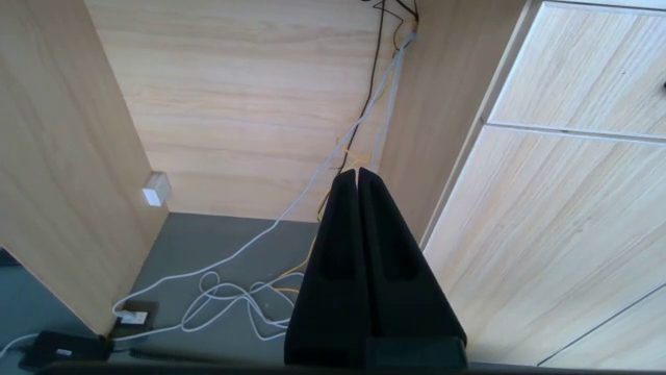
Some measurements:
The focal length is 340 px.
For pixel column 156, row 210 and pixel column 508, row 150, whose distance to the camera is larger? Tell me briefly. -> It's pixel column 156, row 210.
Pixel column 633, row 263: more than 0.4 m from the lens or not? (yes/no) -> yes
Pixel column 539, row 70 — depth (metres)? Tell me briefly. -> Estimated at 0.342 m.
